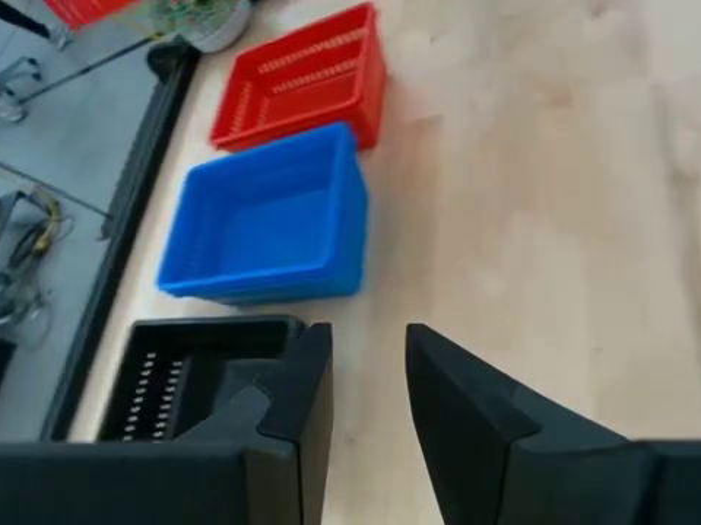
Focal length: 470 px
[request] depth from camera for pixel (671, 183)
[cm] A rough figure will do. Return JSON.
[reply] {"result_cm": 28}
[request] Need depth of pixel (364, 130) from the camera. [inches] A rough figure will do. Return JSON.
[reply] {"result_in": 15}
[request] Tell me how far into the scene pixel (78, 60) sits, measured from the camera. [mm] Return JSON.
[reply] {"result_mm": 3473}
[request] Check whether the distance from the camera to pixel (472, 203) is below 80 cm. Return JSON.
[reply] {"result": true}
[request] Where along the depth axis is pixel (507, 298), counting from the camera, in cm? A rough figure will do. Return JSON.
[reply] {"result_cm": 30}
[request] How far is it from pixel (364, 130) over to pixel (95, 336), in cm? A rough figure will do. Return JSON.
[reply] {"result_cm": 34}
